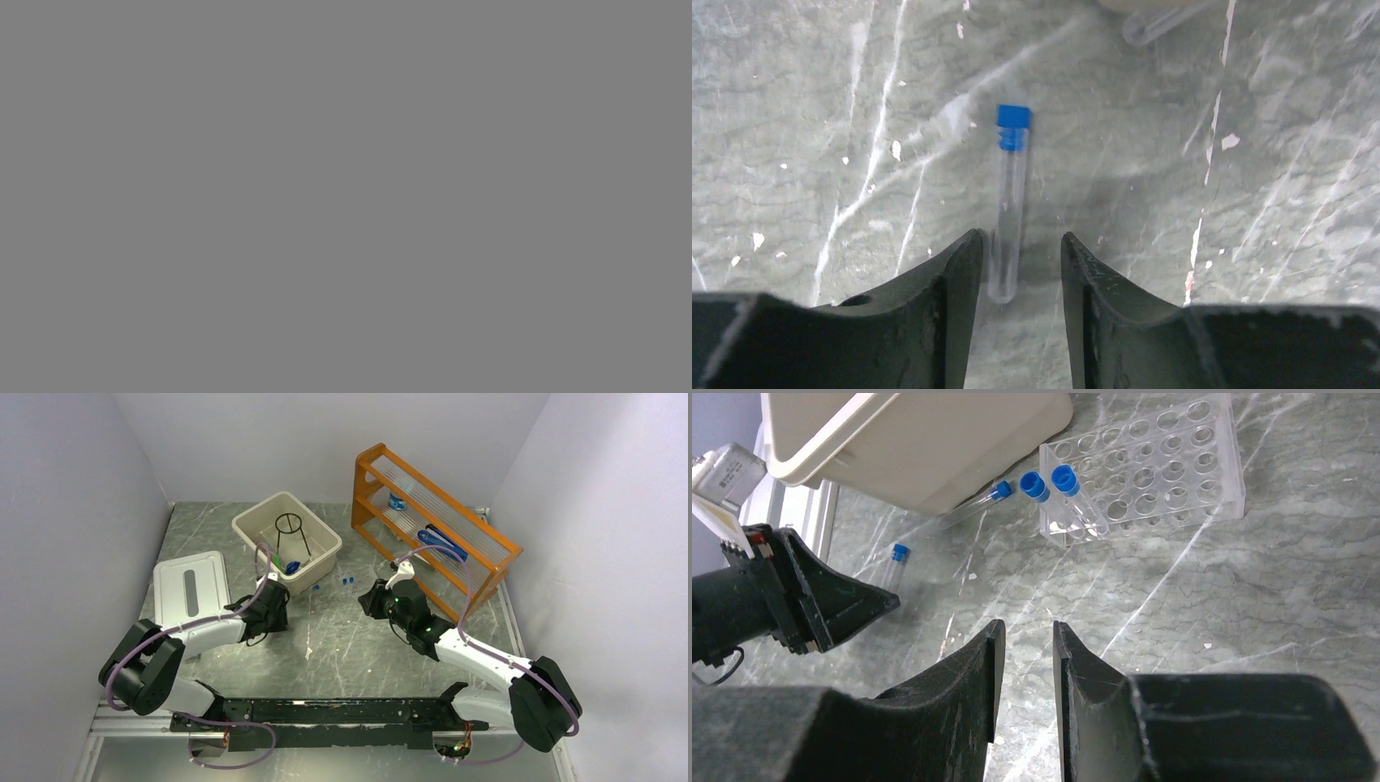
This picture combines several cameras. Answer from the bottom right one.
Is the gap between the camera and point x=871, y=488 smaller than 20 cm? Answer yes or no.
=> no
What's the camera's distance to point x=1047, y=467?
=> Approximately 29 cm.
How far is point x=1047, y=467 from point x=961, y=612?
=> Close to 15 cm.
